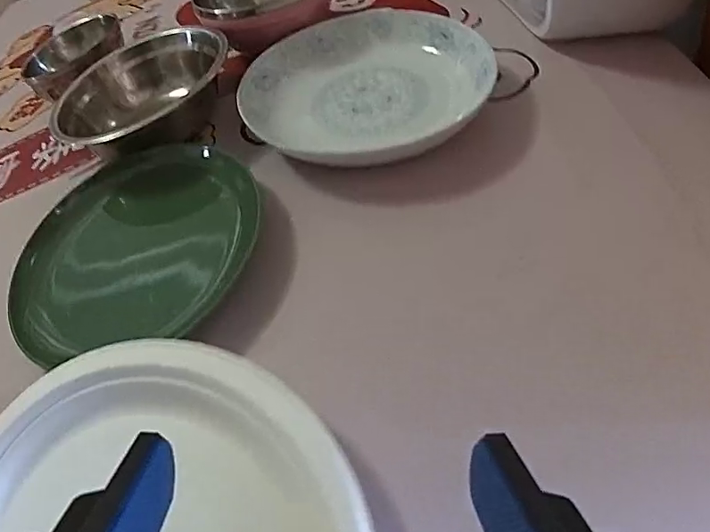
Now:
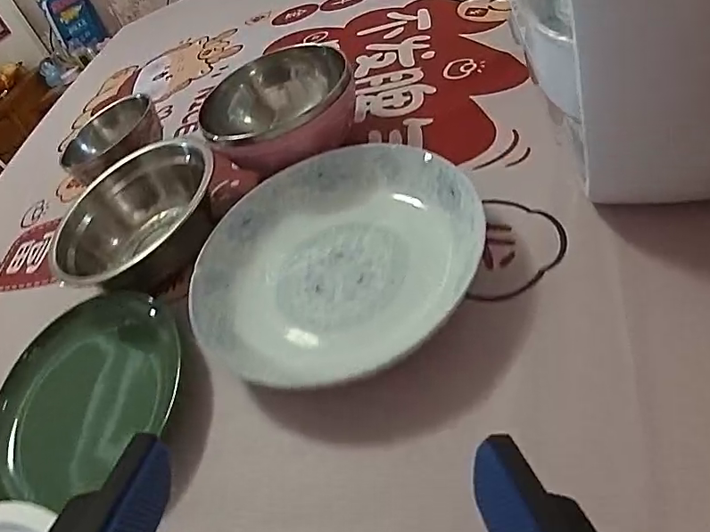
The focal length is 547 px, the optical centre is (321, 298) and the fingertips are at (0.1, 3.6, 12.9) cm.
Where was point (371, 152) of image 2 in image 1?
[362, 20]
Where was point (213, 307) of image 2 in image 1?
[263, 129]
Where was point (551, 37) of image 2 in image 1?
out of view
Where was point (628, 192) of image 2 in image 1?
[577, 28]
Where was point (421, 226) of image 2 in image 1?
[425, 61]
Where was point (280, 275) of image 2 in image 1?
[313, 107]
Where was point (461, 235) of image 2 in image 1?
[464, 59]
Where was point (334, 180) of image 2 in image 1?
[333, 43]
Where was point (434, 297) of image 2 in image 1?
[460, 97]
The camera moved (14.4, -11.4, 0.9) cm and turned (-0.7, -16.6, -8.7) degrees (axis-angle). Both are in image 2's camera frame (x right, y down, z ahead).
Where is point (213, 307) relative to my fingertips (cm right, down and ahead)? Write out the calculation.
In image 1: (263, 129)
Lens distortion: small
Corrected for the turn = (263, 129) rotated by (0.7, 16.6, 8.7) degrees = (450, 124)
Disparity in x = 450 - 213 = 237 px
Pixels from centre = 450 - 321 = 129 px
Depth = (focal length * move right - pixels from centre * move ahead) / disparity = (547 * 14.4 - 129 * 0.9) / 237 = (7876.8 - 116.1) / 237 = 7760.7 / 237 = 32.7 cm
Right of the camera ≈ -6.6 cm
Down from the camera ≈ 0.6 cm
From the fingertips = (right, down, depth) - fingertips = (-6.6, 0.6, 32.7) - (0.1, 3.6, 12.9) = (-6.7, -3.0, 19.8) cm
Between the fingers? no
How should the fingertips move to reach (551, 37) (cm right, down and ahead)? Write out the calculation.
In image 1: out of view, so can't triangulate
Depth by eye ≈ 20.9 cm
Right of the camera ≈ 10.3 cm
Down from the camera ≈ -11.7 cm
From the fingertips = (right, down, depth) - fingertips = (10.3, -11.7, 20.9) - (0.1, 3.6, 12.9) = (10.2, -15.3, 8.0) cm
Between the fingers? no
